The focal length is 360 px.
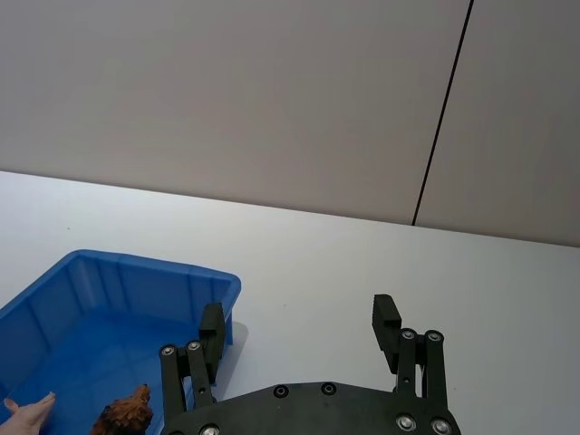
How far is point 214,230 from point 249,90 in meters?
0.212

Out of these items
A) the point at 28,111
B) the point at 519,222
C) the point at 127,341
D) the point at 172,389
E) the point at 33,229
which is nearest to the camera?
the point at 172,389

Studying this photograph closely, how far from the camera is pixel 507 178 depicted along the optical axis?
514 millimetres

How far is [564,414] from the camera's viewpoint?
12.33 inches

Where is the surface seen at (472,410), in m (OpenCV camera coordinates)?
(0.163, 0.170, 0.313)

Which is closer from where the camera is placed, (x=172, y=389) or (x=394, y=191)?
(x=172, y=389)

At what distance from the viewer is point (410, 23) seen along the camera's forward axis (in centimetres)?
44.1

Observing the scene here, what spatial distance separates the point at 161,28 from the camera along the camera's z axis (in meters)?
0.498

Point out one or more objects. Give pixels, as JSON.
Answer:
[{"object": "brown doll", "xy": [123, 414]}]

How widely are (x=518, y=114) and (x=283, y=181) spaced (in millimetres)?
343

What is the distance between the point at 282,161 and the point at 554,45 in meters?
0.376

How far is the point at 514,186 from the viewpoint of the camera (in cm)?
51.8

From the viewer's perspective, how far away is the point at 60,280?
33.7cm

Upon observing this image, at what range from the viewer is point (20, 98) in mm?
588

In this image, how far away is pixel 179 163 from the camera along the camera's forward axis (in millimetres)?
601

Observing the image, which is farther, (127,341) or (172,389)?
(127,341)

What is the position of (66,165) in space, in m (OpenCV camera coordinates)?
(-0.402, -0.096, 0.642)

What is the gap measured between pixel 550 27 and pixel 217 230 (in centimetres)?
49.3
